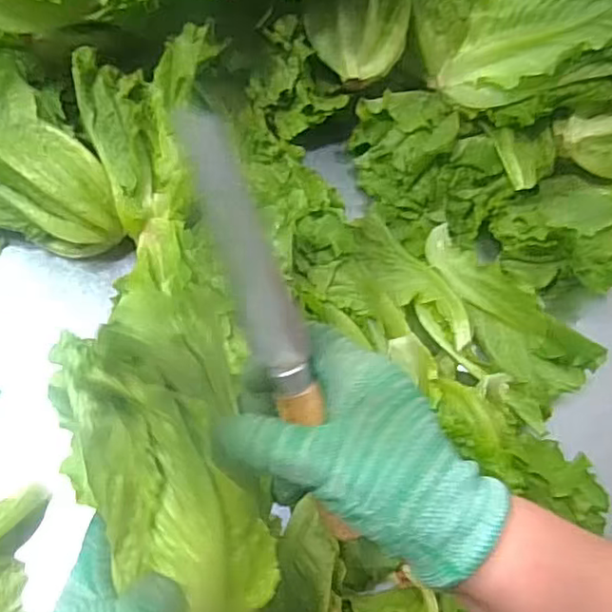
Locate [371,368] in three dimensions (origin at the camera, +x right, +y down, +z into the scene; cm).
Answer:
(2.7, 2.7, 26.8)

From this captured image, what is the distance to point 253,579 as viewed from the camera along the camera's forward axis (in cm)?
26.6

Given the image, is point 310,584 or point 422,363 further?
point 422,363

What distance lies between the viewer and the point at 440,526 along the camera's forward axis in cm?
24.6

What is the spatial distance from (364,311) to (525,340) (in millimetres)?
144

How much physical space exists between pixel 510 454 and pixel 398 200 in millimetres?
240

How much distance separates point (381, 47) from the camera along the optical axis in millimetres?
552

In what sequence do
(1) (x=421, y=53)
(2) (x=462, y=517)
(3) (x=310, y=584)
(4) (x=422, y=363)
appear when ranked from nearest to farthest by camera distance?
(2) (x=462, y=517), (3) (x=310, y=584), (4) (x=422, y=363), (1) (x=421, y=53)

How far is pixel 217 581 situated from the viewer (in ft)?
0.832

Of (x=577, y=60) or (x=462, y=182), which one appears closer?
(x=577, y=60)

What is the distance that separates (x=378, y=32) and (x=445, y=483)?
416mm

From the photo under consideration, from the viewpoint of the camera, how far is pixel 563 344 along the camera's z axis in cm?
51.9

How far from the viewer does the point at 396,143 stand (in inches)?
22.72

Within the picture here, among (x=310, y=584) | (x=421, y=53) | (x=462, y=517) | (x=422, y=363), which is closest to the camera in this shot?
(x=462, y=517)

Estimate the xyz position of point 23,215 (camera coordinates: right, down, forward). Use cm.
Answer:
(-22.6, -7.2, 49.7)

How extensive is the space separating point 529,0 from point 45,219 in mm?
420

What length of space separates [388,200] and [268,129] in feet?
0.402

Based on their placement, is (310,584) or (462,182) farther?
(462,182)

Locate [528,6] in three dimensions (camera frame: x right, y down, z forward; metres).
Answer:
(0.173, -0.234, 0.534)

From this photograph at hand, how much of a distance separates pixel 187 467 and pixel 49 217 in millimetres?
326

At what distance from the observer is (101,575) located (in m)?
0.290

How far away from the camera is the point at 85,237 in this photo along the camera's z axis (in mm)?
508

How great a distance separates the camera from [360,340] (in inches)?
18.24
